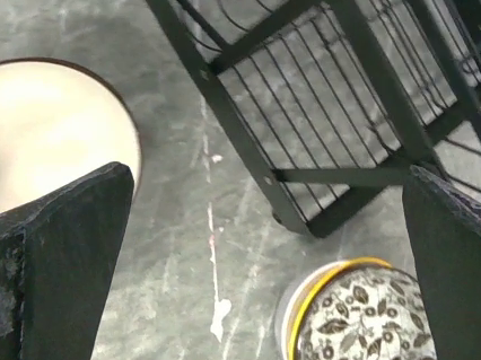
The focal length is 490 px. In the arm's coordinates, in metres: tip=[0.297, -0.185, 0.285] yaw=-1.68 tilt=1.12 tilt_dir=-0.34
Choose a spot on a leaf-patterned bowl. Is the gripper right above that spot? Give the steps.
Leaf-patterned bowl: pixel (365, 343)
Going straight down, the gripper lands at: (134, 190)
Offset right in the image ≈ 0.190 m
Offset up in the image ≈ -0.126 m
Image right, in the arm's axes = (cos(yaw), sin(yaw)) = (cos(-1.68), sin(-1.68)) = (-0.109, -0.994)
Image up, in the arm's axes = (-sin(yaw), cos(yaw)) = (0.994, -0.109)
Move = offset right · image right + offset up · image up = 0.190 · (-0.109, -0.994) + (-0.126) · (0.994, -0.109) = (-0.146, -0.175) m
Goal = tip + move = (0.297, -0.185) + (-0.146, -0.175) = (0.151, -0.360) m
Distance to move = √((-0.146)² + (-0.175)²) = 0.228 m
Lined up (within 0.02 m)? 0.228 ≥ 0.02, so no
